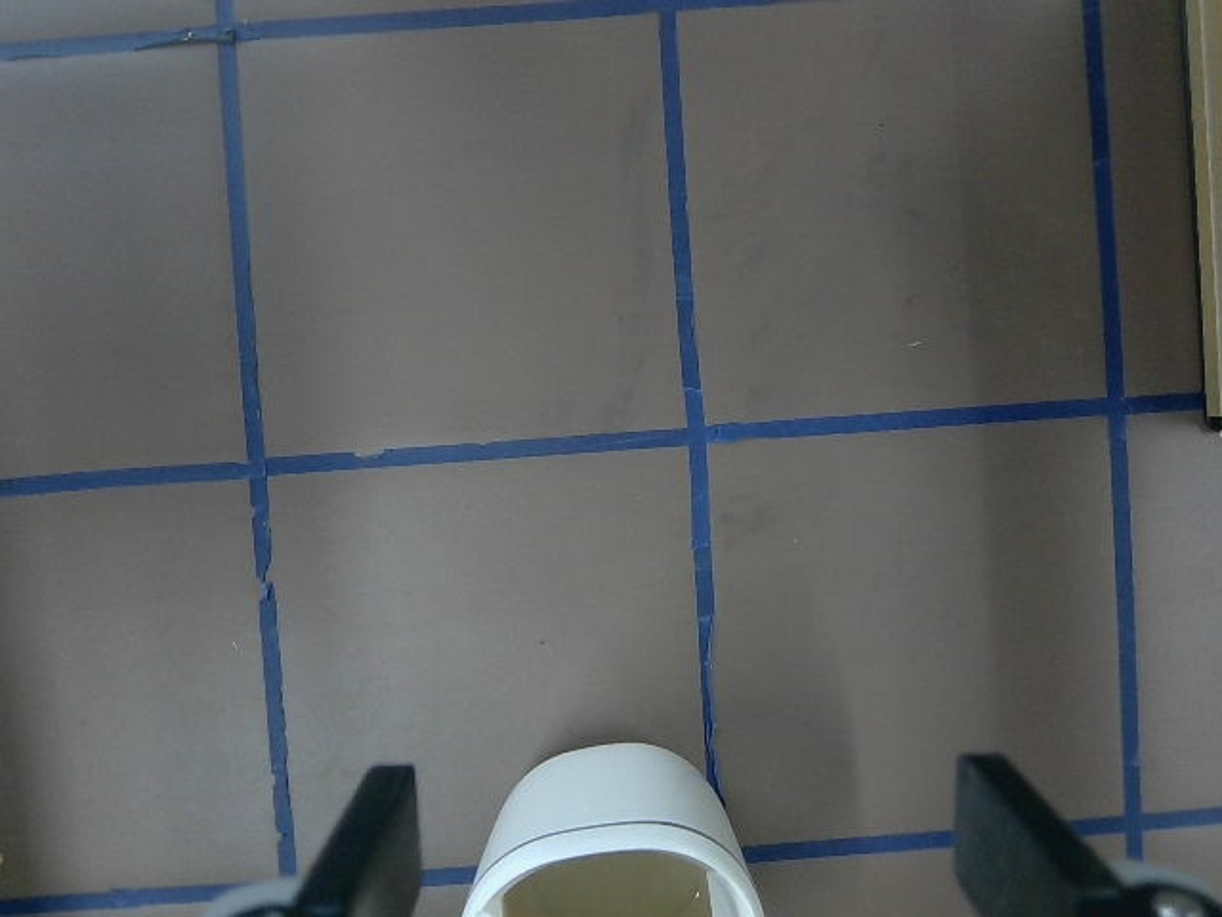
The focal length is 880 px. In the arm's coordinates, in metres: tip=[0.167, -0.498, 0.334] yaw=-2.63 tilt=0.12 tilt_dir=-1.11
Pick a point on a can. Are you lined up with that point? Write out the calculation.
Can: at (606, 839)
Spot straight below the gripper: (637, 577)
Gap right in the picture ≈ -0.018 m
Gap up in the picture ≈ -0.098 m
Picture right, in the arm's axes = (cos(yaw), sin(yaw)) = (cos(-2.63), sin(-2.63)) = (-0.872, -0.490)
Picture up, in the arm's axes = (-sin(yaw), cos(yaw)) = (0.490, -0.872)
Move = gap right × picture right + gap up × picture up = -0.018 × (-0.872, -0.490) + (-0.098) × (0.490, -0.872) = (-0.032, 0.094) m
Goal = tip + move = (0.167, -0.498) + (-0.032, 0.094) = (0.135, -0.404) m
Distance to move = √((-0.032)² + 0.094²) = 0.099 m
Lined up (within 0.02 m)? 0.099 ≥ 0.02, so no
